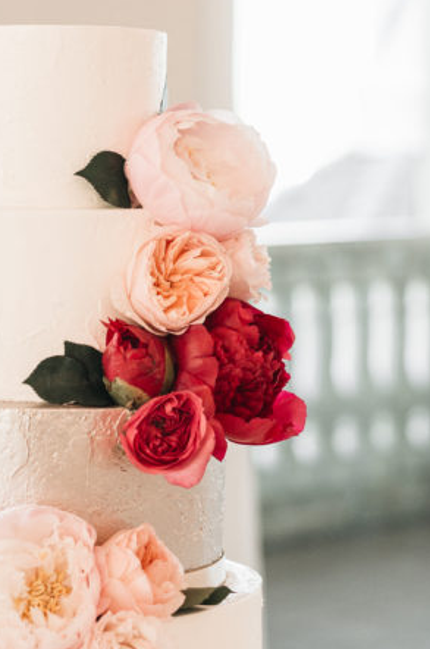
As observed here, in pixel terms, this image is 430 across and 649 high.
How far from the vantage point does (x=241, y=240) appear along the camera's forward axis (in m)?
1.25

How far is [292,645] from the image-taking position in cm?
426

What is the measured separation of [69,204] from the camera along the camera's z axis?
50.9 inches

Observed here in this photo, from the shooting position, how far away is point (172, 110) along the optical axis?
50.0 inches

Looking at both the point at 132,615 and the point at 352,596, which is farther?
the point at 352,596

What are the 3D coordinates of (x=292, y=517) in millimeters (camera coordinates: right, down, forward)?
(247, 616, 5255)

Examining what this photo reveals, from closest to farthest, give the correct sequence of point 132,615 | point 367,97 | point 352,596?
point 132,615 < point 352,596 < point 367,97

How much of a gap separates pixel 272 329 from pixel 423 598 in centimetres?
359

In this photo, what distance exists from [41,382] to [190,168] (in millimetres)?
199

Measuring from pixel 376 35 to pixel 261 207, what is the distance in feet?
14.6

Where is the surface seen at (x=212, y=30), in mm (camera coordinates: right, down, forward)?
(-6, -573, 3171)

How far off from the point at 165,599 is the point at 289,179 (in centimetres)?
449

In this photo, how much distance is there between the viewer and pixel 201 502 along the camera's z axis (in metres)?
1.30

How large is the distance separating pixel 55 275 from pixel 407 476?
172 inches

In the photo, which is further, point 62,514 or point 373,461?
point 373,461

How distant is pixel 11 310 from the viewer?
1.27 m

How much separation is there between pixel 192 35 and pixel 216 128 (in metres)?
1.97

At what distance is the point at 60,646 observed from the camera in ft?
3.66

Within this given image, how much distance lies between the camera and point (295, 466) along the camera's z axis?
5.30 m

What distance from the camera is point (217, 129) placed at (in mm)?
1254

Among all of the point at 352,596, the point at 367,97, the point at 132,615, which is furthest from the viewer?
the point at 367,97

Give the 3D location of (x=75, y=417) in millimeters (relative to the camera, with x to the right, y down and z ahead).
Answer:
(-105, 70, 1227)

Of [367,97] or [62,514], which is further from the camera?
[367,97]
